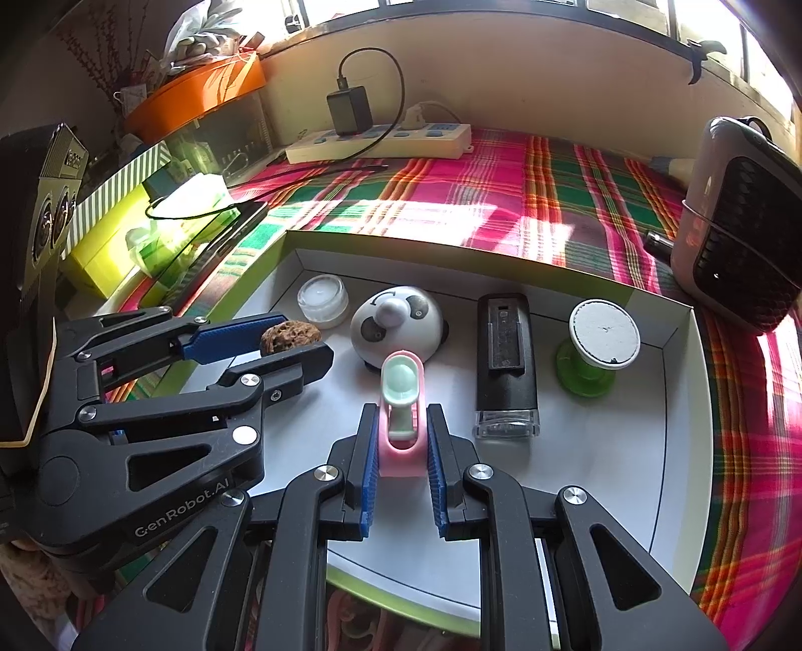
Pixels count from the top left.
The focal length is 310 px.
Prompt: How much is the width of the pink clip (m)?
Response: 0.017

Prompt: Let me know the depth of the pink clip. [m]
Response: 0.112

